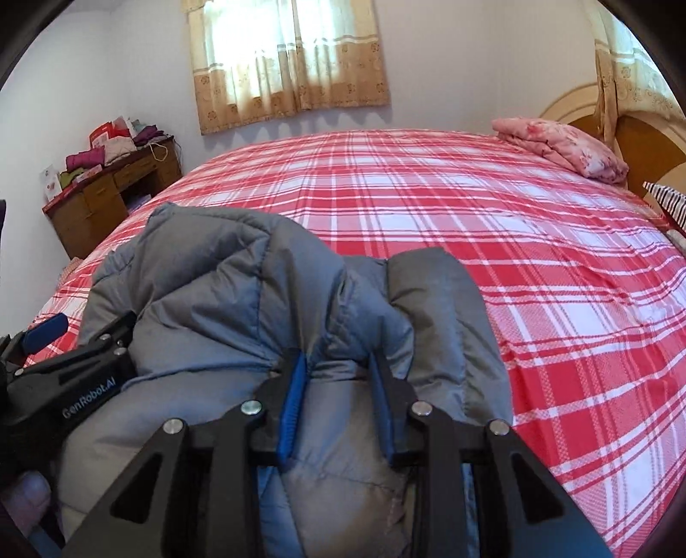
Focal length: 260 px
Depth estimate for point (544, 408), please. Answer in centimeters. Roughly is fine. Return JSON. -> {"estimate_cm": 12}
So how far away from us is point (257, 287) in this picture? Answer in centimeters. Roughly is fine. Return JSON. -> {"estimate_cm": 12}
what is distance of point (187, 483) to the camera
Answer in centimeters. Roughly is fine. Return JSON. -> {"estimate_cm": 5}
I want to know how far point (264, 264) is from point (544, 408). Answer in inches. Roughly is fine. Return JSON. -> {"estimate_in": 8}
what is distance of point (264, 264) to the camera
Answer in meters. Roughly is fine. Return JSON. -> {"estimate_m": 0.12}
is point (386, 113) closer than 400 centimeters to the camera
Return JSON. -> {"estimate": true}
